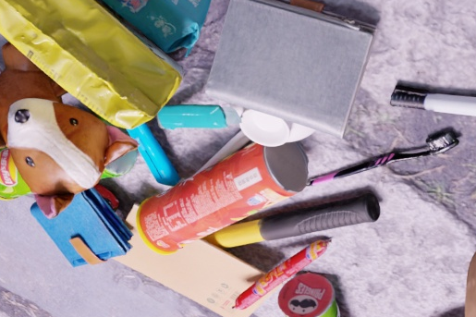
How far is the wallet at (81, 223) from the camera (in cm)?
108.4
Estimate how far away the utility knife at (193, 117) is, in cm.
85.8
